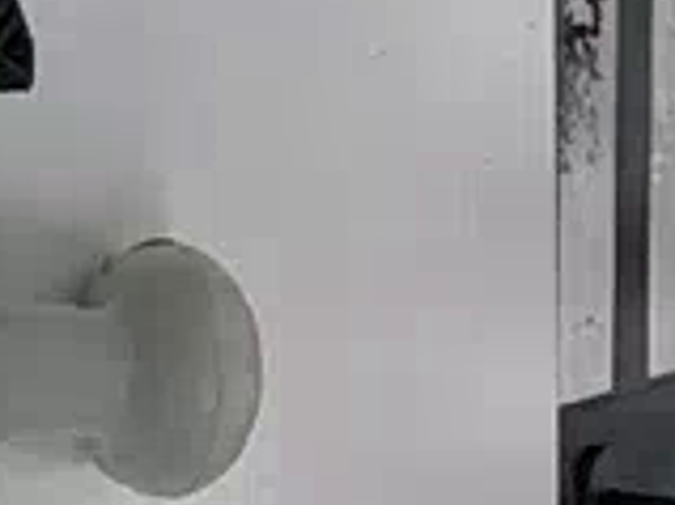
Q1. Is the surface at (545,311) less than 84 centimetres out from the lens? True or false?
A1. true

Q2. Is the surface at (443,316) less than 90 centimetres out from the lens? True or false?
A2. true

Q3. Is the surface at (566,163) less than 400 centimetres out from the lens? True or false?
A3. true

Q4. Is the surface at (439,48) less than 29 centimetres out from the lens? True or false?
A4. false

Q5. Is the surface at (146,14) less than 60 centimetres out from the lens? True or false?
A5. true

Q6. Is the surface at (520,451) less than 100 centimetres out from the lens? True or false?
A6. true

